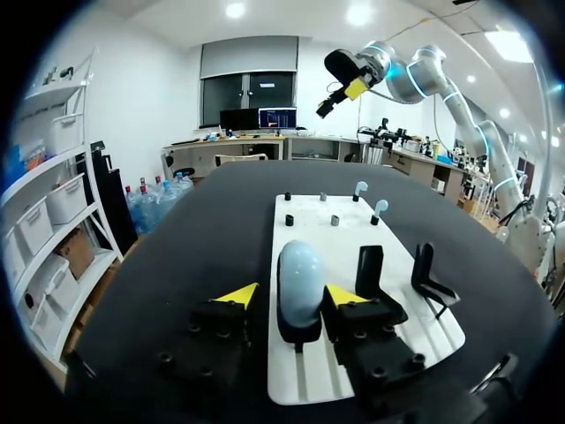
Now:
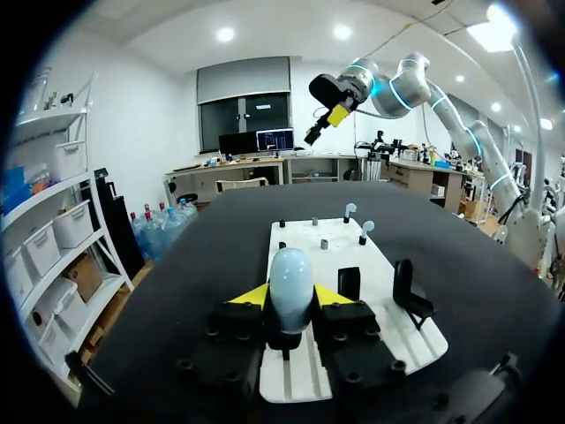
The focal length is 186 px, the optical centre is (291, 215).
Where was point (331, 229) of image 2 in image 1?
[341, 206]
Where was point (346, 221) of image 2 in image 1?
[355, 199]
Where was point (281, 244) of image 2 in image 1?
[288, 217]
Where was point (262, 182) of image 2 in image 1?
[262, 158]
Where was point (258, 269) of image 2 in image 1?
[261, 245]
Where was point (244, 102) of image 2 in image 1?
[248, 79]
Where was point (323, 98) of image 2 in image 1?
[339, 73]
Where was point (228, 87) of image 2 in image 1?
[233, 63]
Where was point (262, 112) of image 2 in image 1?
[266, 90]
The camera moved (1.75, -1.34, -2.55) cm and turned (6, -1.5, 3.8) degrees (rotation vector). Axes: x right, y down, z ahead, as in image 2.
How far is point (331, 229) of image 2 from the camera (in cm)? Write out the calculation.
In image 1: (341, 206)
Lens distortion: small
Corrected for the turn = (341, 206) rotated by (-6, 1.5, -3.8) degrees = (346, 222)
Shift in x = 346 - 331 = 15 px
Pixels from centre = 346 - 291 = 55 px
Depth = (focal length · move right - pixels from centre · move ahead) / shift = (186 · 1.75 - 55 · (-2.55)) / 15 = (325.5 - (-140.25)) / 15 = 465.75 / 15 = 31.1 cm
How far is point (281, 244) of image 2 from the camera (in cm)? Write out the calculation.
In image 1: (288, 217)
Lens distortion: small
Corrected for the turn = (288, 217) rotated by (-6, 1.5, -3.8) degrees = (294, 237)
Shift in x = 294 - 281 = 13 px
Pixels from centre = 294 - 291 = 3 px
Depth = (focal length · move right - pixels from centre · move ahead) / shift = (186 · 1.75 - 3 · (-2.55)) / 13 = (325.5 - (-7.65)) / 13 = 333.15 / 13 = 25.6 cm
